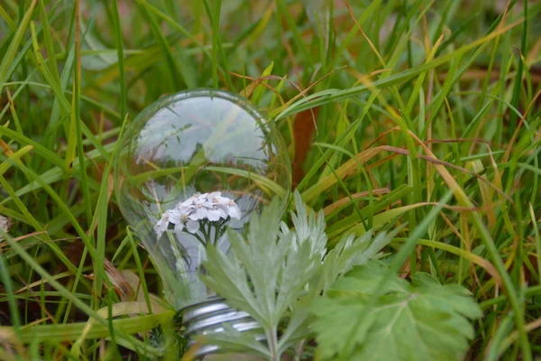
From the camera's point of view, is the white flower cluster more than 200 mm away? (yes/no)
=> Yes
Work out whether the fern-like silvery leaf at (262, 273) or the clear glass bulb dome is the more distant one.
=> The clear glass bulb dome
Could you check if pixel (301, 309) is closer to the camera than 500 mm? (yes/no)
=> Yes
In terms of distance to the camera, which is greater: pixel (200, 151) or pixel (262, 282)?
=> Pixel (200, 151)
